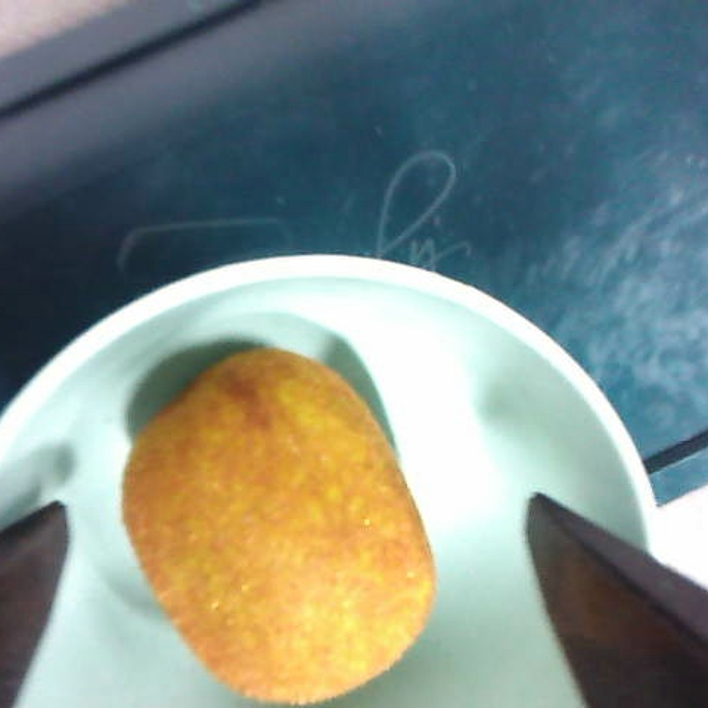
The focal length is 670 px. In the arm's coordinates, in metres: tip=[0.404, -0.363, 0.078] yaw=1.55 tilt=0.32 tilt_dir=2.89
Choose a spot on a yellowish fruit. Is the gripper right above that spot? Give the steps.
Yellowish fruit: at (276, 522)
Going straight down, the gripper lands at: (305, 516)
Error right in the picture ≈ -0.005 m
Error up in the picture ≈ 0.000 m
Picture right, in the arm's axes = (cos(yaw), sin(yaw)) = (cos(1.55), sin(1.55)) = (0.021, 1.000)
Picture up, in the arm's axes = (-sin(yaw), cos(yaw)) = (-1.000, 0.021)
Move = error right · picture right + error up · picture up = -0.005 · (0.021, 1.000) + 0.000 · (-1.000, 0.021) = (0.000, -0.005) m
New position = tip + move = (0.404, -0.363) + (0.000, -0.005) = (0.404, -0.368) m
Length of the move = √(0.000² + (-0.005)²) = 0.005 m
Lined up (within 0.02 m)? 0.005 < 0.02, so yes
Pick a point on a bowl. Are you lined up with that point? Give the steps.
Bowl: at (511, 428)
Going straight down, the gripper lands at: (305, 516)
Error right in the picture ≈ 0.050 m
Error up in the picture ≈ 0.012 m
Picture right, in the arm's axes = (cos(yaw), sin(yaw)) = (cos(1.55), sin(1.55)) = (0.021, 1.000)
Picture up, in the arm's axes = (-sin(yaw), cos(yaw)) = (-1.000, 0.021)
Move = error right · picture right + error up · picture up = 0.050 · (0.021, 1.000) + 0.012 · (-1.000, 0.021) = (-0.011, 0.050) m
New position = tip + move = (0.404, -0.363) + (-0.011, 0.050) = (0.393, -0.313) m
Length of the move = √((-0.011)² + 0.050²) = 0.051 m
Lined up (within 0.02 m)? 0.051 ≥ 0.02, so no
